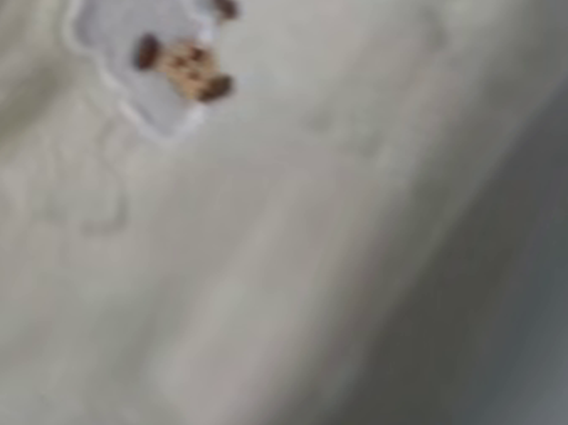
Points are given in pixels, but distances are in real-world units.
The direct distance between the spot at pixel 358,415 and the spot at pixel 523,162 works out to 64 millimeters.
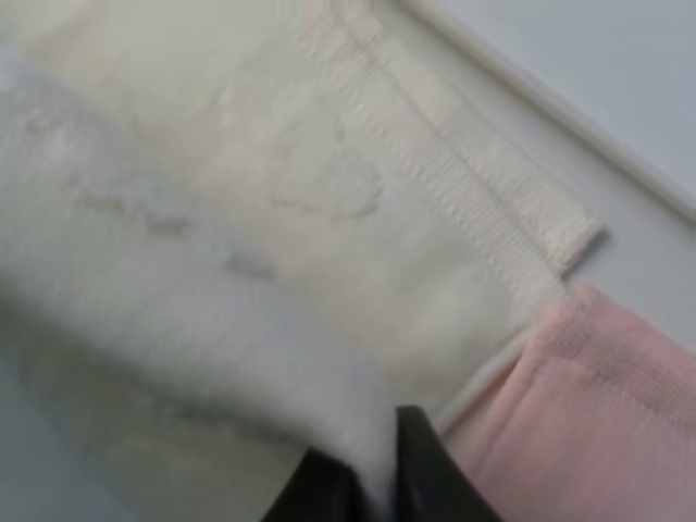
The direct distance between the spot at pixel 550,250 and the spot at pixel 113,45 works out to 133 millimeters.
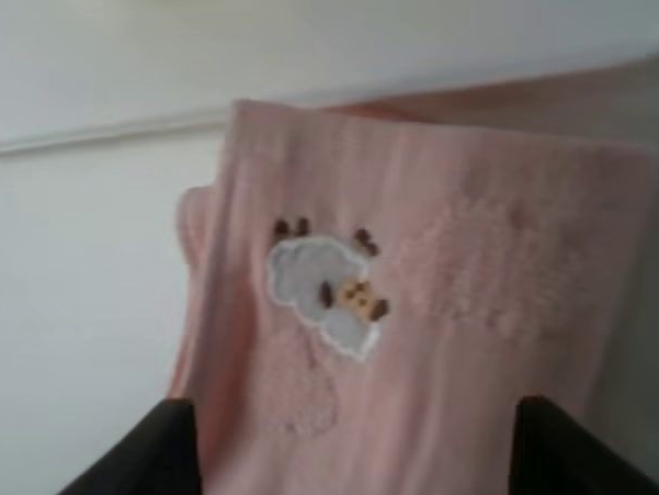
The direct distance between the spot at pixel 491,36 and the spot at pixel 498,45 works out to 3 millimeters.
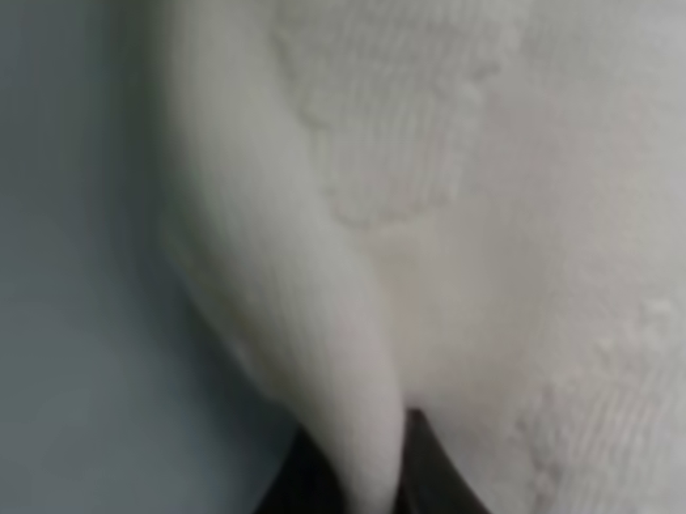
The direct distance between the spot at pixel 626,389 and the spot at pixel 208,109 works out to 64 millimeters.
